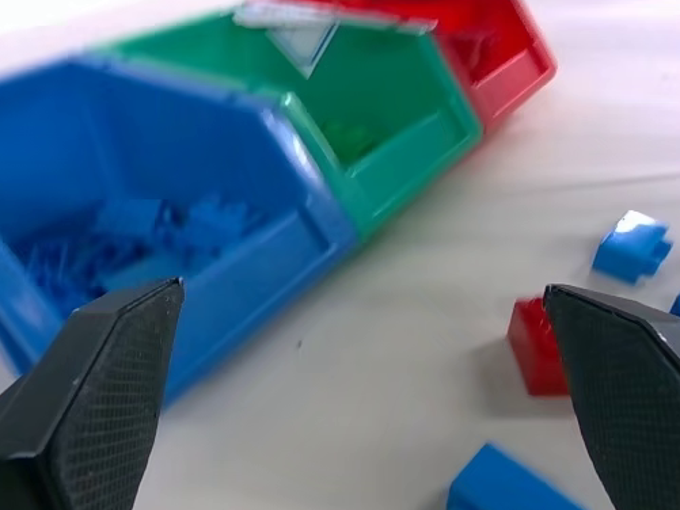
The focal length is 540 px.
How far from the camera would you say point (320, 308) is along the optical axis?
231mm

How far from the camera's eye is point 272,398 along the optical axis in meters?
0.194

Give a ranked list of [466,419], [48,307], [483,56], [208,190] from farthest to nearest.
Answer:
[483,56], [208,190], [466,419], [48,307]

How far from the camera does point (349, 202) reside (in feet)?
0.724

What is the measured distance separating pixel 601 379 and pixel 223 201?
0.193 metres

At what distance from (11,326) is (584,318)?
0.139 metres

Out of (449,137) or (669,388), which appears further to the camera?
(449,137)

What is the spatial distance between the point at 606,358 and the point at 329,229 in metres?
0.139

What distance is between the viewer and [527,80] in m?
0.357

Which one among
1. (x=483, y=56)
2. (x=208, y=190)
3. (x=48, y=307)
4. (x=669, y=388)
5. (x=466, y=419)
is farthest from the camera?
(x=483, y=56)

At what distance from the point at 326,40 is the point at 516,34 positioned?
0.141m

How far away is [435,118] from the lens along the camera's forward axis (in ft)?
0.916

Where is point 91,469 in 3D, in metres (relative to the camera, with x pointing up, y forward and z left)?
(-0.026, 0.062, 0.030)

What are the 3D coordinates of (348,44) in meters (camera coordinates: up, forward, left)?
(0.126, 0.320, -0.005)

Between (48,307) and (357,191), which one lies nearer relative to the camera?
(48,307)

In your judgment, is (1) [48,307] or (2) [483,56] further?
(2) [483,56]

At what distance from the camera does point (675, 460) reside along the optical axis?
67 millimetres

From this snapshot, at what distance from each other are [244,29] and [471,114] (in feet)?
0.502

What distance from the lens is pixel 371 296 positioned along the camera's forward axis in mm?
237

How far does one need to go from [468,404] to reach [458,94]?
178mm

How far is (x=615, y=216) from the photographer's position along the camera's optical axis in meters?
0.281

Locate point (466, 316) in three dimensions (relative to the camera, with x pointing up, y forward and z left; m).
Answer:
(-0.026, 0.226, -0.053)

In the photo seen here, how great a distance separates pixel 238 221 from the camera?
0.758 ft
